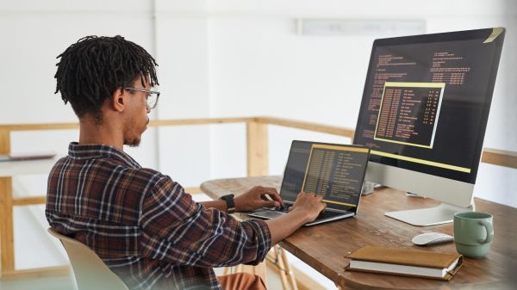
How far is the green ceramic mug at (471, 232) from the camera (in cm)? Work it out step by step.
Opposite edges: (473, 211), (473, 258)
True span ≈ 8.5 cm
Apparent span = 258 − 211 = 47 px
Focal length ≈ 630 px
Depth = focal length × true span / apparent span = 630 × 8.5 / 47 = 113.9 cm
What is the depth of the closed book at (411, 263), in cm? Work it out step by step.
Opposite edges: (346, 255), (459, 267)
True span ≈ 19.1 cm
Apparent span = √((459 − 346)² + (267 − 255)²) = 114 px
Depth = focal length × true span / apparent span = 630 × 19.1 / 114 = 105.6 cm
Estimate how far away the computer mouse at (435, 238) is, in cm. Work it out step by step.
Opposite edges: (411, 241), (453, 236)
True span ≈ 8.4 cm
Apparent span = √((453 − 411)² + (241 − 236)²) = 42 px
Depth = focal length × true span / apparent span = 630 × 8.4 / 42 = 126.0 cm
